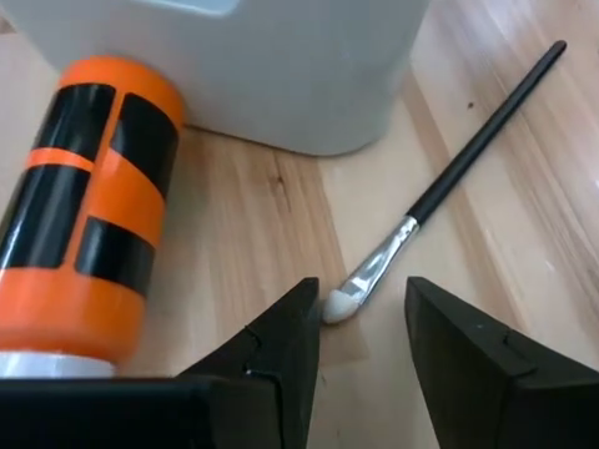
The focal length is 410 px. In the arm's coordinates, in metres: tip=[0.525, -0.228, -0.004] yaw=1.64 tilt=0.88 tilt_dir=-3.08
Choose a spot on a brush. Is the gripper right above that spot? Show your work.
Brush: pixel (454, 181)
Going straight down, the gripper lands at: (368, 301)
Gap right in the picture ≈ 0.030 m
Gap up in the picture ≈ 0.038 m
Picture right, in the arm's axes = (cos(yaw), sin(yaw)) = (cos(1.64), sin(1.64)) = (-0.069, 0.998)
Picture up, in the arm's axes = (-sin(yaw), cos(yaw)) = (-0.998, -0.069)
Move = gap right × picture right + gap up × picture up = 0.030 × (-0.069, 0.998) + 0.038 × (-0.998, -0.069) = (-0.040, 0.027) m
Target = tip + move = (0.525, -0.228) + (-0.040, 0.027) = (0.485, -0.201) m
Distance to move = √((-0.040)² + 0.027²) = 0.048 m
Lined up (within 0.02 m)? 0.048 ≥ 0.02, so no
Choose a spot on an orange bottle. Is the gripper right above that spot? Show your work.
Orange bottle: pixel (68, 225)
Going straight down, the gripper lands at: (368, 301)
Gap right in the picture ≈ -0.066 m
Gap up in the picture ≈ 0.005 m
Picture right, in the arm's axes = (cos(yaw), sin(yaw)) = (cos(1.64), sin(1.64)) = (-0.069, 0.998)
Picture up, in the arm's axes = (-sin(yaw), cos(yaw)) = (-0.998, -0.069)
Move = gap right × picture right + gap up × picture up = -0.066 × (-0.069, 0.998) + 0.005 × (-0.998, -0.069) = (0.000, -0.066) m
Target = tip + move = (0.525, -0.228) + (0.000, -0.066) = (0.525, -0.294) m
Distance to move = √(0.000² + (-0.066)²) = 0.066 m
Lined up (within 0.02 m)? 0.066 ≥ 0.02, so no
